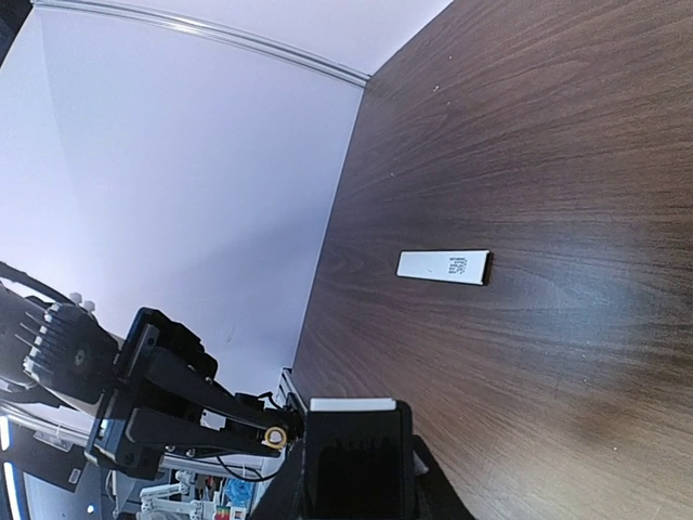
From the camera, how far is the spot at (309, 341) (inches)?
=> The distance between the lens and the spot at (309, 341) is 27.5 inches.
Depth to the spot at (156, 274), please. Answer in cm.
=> The camera is separated from the spot at (156, 274) by 72.1 centimeters.
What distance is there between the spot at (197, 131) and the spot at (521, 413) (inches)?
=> A string stretched from the spot at (197, 131) to the spot at (521, 413) would measure 31.1 inches.
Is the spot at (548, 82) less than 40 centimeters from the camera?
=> yes
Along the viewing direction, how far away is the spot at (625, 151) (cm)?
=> The estimated depth of the spot at (625, 151) from the camera is 18.2 centimeters.
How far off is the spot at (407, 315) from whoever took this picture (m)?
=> The range from the camera to the spot at (407, 315) is 0.391 meters.
